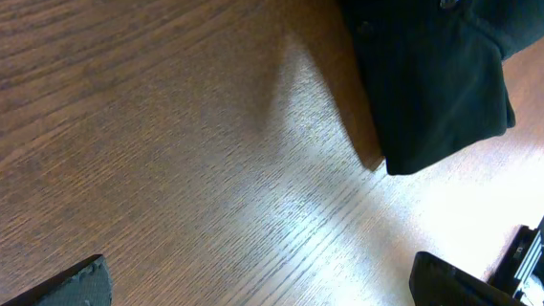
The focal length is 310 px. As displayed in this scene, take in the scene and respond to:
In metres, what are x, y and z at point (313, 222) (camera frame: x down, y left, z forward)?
(0.049, -0.029, 0.220)

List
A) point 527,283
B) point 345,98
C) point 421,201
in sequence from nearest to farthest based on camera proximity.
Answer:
point 345,98
point 421,201
point 527,283

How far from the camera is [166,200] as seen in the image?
15.6 cm

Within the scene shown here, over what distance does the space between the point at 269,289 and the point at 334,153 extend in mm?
103

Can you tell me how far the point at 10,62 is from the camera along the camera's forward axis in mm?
113

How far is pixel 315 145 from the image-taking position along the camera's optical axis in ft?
0.693

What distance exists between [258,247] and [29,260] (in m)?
0.117

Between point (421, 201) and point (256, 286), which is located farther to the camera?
point (421, 201)

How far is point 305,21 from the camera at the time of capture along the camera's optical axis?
0.192m

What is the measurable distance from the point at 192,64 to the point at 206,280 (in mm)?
119

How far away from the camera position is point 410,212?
297 mm

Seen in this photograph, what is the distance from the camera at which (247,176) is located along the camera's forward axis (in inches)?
7.19

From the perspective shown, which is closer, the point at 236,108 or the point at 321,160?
the point at 236,108

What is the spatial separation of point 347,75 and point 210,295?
0.169 m

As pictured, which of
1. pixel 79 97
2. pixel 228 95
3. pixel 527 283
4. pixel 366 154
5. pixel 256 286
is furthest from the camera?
pixel 527 283

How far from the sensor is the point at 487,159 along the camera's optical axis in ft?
1.264

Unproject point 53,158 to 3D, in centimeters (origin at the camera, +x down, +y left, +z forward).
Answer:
(0.2, 9.1, 12.5)

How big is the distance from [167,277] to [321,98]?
0.144 metres

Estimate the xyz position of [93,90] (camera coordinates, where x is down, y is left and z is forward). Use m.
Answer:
(-0.027, 0.077, 0.130)

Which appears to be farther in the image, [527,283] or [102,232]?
[527,283]

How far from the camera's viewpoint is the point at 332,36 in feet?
0.679

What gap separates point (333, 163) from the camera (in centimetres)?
22.4

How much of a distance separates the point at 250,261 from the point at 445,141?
16.9 cm
